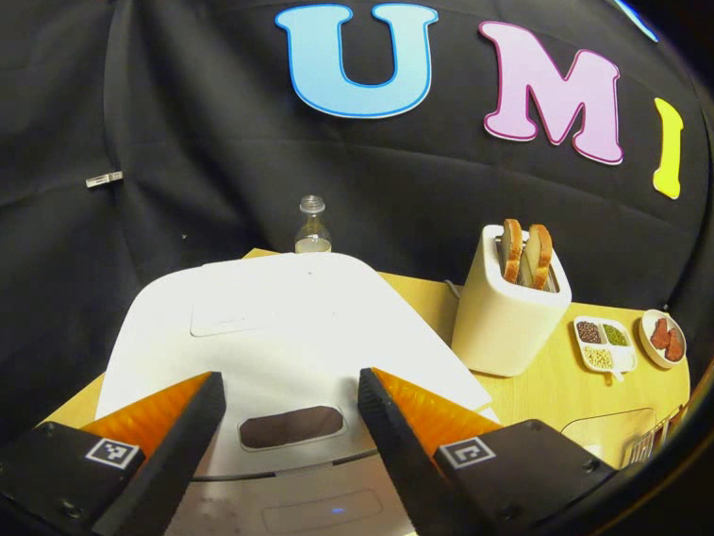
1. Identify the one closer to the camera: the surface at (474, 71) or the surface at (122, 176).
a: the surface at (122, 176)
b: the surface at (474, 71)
b
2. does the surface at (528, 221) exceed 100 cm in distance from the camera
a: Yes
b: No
b
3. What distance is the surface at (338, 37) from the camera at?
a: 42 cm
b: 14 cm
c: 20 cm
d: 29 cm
a
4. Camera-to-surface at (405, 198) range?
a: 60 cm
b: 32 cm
a
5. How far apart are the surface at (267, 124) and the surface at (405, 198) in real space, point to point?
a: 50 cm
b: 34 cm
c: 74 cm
b
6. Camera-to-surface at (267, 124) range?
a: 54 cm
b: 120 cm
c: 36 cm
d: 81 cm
a
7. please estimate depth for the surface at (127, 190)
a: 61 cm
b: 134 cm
a
